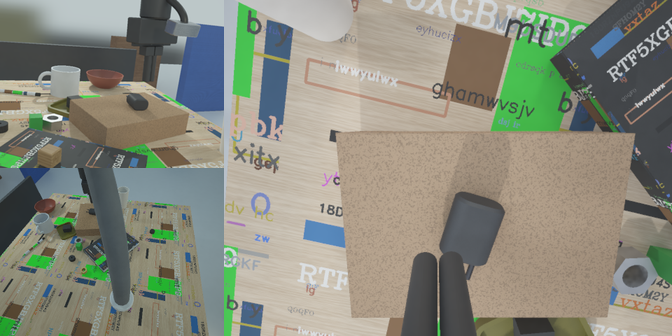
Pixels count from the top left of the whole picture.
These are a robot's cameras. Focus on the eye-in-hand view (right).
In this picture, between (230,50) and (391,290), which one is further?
(230,50)

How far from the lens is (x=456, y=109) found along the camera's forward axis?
21.0cm

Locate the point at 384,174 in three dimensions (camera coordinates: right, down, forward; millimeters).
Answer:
(-47, 4, 168)

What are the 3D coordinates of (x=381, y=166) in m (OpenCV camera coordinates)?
(-0.049, -0.001, 0.167)

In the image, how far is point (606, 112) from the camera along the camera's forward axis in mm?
191

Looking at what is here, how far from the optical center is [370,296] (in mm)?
187

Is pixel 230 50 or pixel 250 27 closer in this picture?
pixel 250 27

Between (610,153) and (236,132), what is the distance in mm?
319

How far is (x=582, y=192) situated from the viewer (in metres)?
0.17

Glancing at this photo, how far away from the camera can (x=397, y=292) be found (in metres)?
0.19

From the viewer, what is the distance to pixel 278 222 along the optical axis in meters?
0.23

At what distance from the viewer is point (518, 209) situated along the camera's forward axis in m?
0.17

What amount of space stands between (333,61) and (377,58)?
0.128ft

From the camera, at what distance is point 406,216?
0.573 ft

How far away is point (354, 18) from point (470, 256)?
0.21 metres

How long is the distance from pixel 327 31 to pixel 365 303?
0.22 meters

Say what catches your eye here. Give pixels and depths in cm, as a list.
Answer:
- box [534, 236]: 17.9 cm
- nut [633, 274]: 23.4 cm
- charger [471, 229]: 15.0 cm
- book [670, 102]: 19.0 cm
